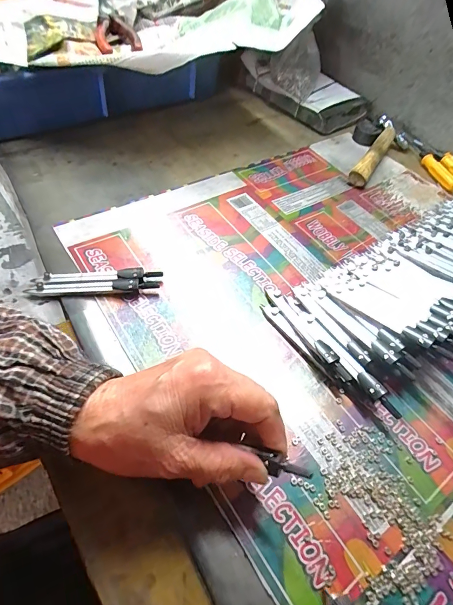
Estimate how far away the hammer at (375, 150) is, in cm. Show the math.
Edges: (392, 123), (350, 185)
Physical span across the view ≈ 10.6 cm
Apparent span = sqrt((392 - 350)^2 + (185 - 123)^2) = 75 px
Focal length ≈ 350 px
Depth = focal length * physical span / apparent span = 350 * 10.6 / 75 = 49.5 cm
